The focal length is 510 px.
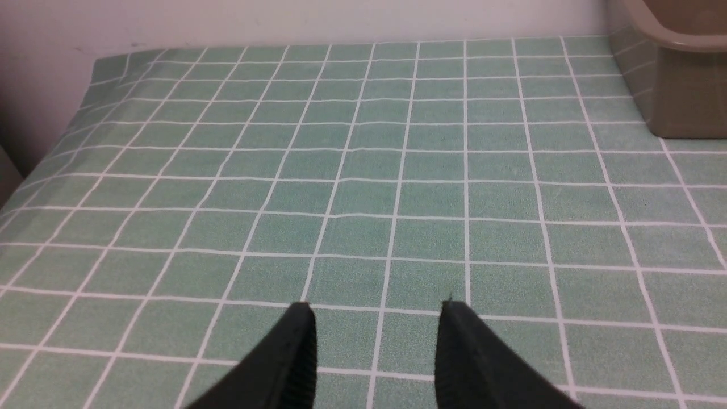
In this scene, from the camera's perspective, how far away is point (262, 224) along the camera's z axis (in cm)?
34.4

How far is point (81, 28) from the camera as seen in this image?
22.13 inches

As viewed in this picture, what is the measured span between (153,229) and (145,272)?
4.1 centimetres

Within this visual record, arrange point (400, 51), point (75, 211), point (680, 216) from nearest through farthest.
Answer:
point (680, 216), point (75, 211), point (400, 51)

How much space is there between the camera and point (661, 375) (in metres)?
0.244

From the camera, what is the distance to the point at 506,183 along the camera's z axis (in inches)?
14.08

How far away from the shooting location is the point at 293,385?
0.283 feet

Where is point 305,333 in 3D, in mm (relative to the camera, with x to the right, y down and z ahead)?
(-12, 23, 98)

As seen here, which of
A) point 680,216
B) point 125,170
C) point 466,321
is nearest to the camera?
point 466,321

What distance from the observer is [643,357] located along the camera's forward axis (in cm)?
25.2

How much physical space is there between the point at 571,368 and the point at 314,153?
24.0cm

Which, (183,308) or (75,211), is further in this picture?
(75,211)

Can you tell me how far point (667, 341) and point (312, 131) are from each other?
289mm

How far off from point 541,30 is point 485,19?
60 mm

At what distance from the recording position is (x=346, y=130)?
0.424 metres

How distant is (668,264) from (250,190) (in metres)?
0.272

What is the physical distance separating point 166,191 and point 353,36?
0.905 ft

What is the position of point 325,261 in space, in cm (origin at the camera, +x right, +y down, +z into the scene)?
(-2.5, 3.1, 31.4)

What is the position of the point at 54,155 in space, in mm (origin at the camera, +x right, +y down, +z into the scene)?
(-256, -45, 422)

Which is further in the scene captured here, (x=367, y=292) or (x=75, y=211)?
(x=75, y=211)

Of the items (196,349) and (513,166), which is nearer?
(196,349)

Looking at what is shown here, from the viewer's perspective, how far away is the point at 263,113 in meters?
0.452

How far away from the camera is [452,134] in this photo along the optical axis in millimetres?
408
